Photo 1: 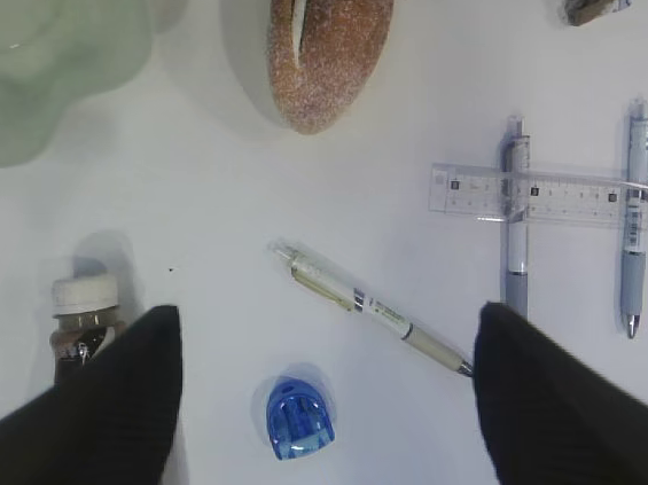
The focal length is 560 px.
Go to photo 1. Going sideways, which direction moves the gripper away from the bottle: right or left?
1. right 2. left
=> 1.
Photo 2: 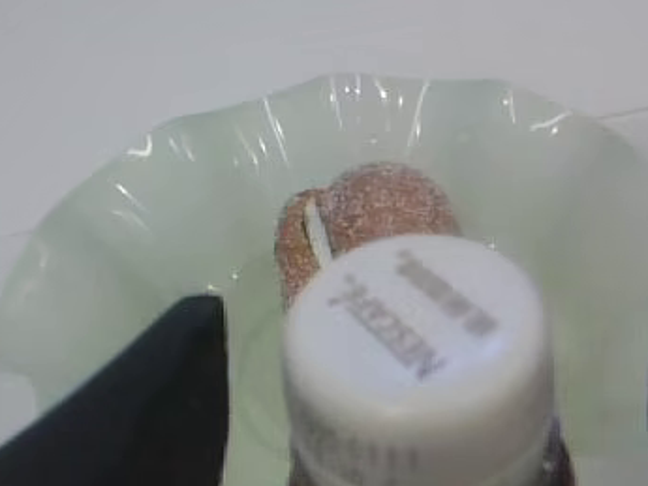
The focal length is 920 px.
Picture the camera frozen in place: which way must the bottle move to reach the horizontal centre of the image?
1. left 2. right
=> 1.
